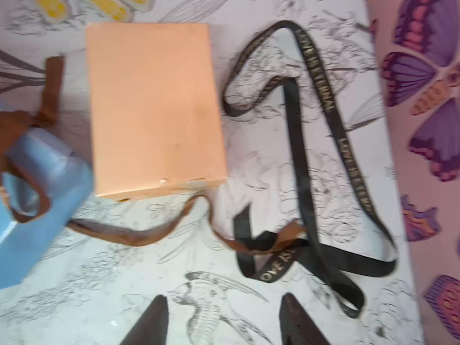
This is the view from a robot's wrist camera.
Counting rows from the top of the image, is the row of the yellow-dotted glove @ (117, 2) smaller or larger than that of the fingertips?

Smaller.

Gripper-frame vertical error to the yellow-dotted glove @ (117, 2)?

15.3 centimeters up.

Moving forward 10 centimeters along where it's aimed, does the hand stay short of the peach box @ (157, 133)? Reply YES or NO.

YES.

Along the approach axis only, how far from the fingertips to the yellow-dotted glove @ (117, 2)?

29.7 centimeters.

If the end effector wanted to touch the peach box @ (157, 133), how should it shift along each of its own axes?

6.8 centimeters to the left, 2.8 centimeters up and 15.7 centimeters forward.

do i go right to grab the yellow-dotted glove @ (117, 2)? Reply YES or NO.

NO.

